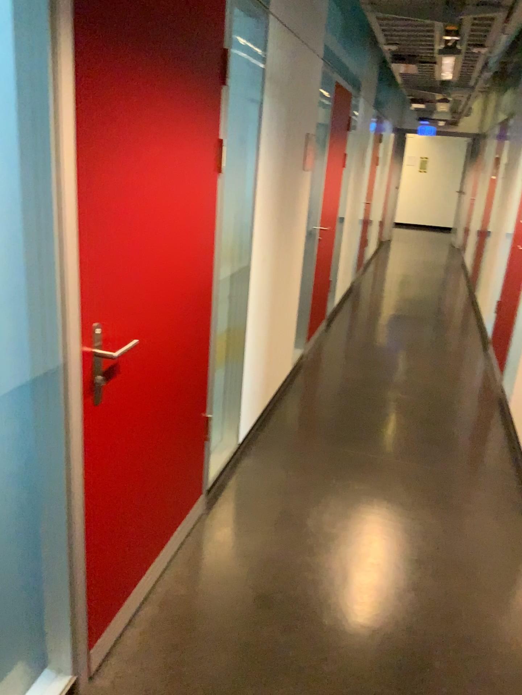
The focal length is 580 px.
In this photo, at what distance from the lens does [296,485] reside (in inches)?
115

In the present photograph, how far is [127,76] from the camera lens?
1438 mm

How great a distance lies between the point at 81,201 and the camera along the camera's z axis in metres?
1.34

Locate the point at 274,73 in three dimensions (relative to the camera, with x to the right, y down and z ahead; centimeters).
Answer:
(7, -126, 273)

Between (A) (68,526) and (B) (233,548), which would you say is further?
(B) (233,548)

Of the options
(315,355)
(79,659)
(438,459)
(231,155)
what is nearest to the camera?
(79,659)

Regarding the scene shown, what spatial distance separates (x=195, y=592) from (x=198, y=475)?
1.64 ft

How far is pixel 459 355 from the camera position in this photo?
500cm

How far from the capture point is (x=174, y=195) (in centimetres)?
183

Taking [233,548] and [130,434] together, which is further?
[233,548]

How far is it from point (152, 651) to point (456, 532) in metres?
1.46

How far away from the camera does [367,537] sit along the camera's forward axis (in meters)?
2.55

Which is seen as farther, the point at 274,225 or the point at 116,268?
the point at 274,225

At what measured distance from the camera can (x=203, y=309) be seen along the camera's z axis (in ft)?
7.39

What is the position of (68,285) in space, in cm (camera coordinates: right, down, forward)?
(-45, -13, 135)

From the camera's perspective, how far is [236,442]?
3160mm

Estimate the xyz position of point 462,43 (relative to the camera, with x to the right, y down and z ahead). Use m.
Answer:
(1.19, -1.74, 3.39)

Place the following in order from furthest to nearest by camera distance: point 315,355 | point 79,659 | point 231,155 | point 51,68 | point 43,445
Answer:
point 315,355, point 231,155, point 79,659, point 43,445, point 51,68

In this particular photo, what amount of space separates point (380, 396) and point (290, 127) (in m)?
1.94

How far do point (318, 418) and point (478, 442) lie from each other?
98 centimetres

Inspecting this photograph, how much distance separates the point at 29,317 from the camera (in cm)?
137

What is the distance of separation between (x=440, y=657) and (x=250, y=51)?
2.38 m

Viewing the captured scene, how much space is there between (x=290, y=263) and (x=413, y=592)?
6.57 ft
